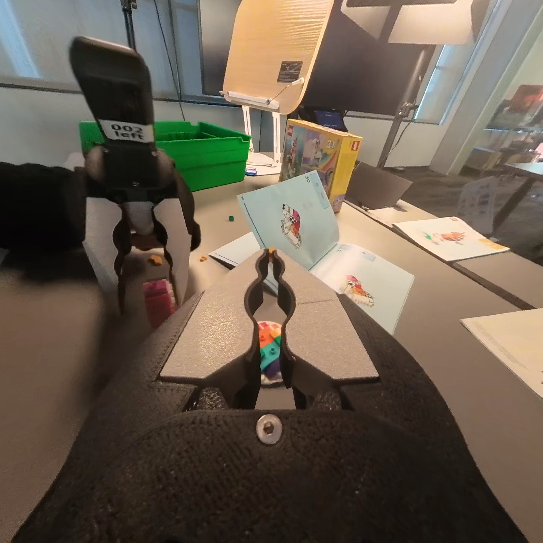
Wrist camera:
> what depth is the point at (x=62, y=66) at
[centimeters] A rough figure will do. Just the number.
197
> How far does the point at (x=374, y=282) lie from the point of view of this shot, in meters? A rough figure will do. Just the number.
0.30
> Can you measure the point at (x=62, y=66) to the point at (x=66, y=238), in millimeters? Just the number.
2866
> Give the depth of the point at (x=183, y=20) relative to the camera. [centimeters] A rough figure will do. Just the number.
210
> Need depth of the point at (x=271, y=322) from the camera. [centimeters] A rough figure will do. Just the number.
24
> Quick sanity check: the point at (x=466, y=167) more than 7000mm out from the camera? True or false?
False.
